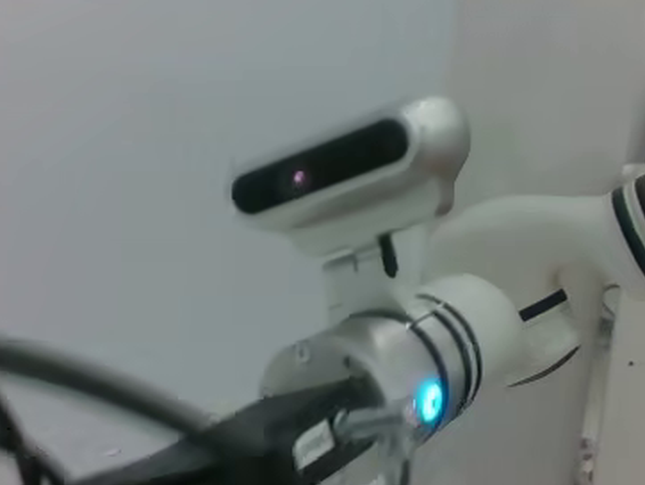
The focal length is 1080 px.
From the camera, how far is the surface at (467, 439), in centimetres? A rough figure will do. Close to 182 centimetres.
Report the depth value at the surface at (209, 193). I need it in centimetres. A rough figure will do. About 77 centimetres.
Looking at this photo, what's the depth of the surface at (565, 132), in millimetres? About 1698 millimetres from the camera.
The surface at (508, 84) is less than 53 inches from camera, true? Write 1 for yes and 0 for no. 0
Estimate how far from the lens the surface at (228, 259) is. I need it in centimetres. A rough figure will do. Maybe 77 centimetres.
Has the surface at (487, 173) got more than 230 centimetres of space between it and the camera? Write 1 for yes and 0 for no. 0
